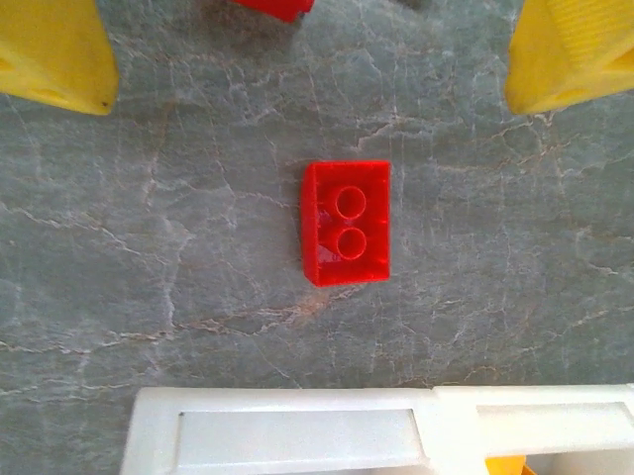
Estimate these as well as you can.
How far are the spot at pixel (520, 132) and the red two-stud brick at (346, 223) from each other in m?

0.109 m

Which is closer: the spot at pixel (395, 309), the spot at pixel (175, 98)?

The spot at pixel (175, 98)

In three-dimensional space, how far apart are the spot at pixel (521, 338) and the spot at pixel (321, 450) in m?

0.137 m

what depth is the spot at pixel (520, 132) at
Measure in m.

0.193 m

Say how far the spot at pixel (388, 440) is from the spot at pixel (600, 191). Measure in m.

0.180 m

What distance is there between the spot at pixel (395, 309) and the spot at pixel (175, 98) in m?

0.134 m

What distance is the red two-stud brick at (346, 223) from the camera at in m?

0.156 m

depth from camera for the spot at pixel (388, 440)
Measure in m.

0.147 m

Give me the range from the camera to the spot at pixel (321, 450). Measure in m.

0.139 m

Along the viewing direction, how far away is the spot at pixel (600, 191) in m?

0.213 m

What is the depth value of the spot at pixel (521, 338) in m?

0.213 m

